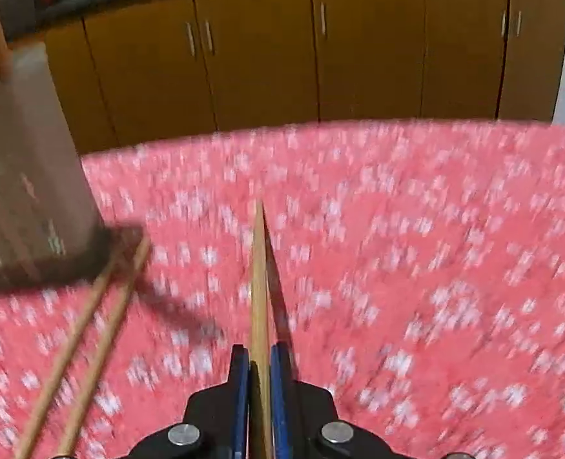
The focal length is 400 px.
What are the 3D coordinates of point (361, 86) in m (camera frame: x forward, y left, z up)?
(1.376, -0.293, 0.523)

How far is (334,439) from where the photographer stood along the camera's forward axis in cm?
7.5

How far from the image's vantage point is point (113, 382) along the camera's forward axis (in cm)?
18.1

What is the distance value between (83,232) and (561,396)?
11.42 inches

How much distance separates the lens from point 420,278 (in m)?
0.223

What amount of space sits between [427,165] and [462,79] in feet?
4.383

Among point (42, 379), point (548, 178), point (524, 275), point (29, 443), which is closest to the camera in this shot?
point (29, 443)

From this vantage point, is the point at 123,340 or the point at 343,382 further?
the point at 123,340

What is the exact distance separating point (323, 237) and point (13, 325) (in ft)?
0.697

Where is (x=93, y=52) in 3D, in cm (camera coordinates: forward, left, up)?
(113.7, 62.2, 60.6)

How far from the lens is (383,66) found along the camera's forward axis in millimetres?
1328

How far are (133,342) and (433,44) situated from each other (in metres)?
1.468

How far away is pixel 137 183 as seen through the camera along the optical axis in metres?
0.325

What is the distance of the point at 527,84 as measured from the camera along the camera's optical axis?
1415 millimetres

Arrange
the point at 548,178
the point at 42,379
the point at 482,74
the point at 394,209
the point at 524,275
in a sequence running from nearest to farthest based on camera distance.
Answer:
the point at 42,379 → the point at 524,275 → the point at 394,209 → the point at 548,178 → the point at 482,74

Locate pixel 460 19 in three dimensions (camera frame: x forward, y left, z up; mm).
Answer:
(1225, -666, 787)

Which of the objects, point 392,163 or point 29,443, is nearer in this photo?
point 29,443

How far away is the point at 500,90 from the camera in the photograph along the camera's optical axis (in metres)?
1.427

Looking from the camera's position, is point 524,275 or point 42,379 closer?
point 42,379

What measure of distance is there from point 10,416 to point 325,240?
21.9 cm

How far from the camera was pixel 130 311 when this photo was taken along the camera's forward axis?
0.217 meters

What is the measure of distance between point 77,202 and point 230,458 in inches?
8.09

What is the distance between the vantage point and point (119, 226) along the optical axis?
0.280m
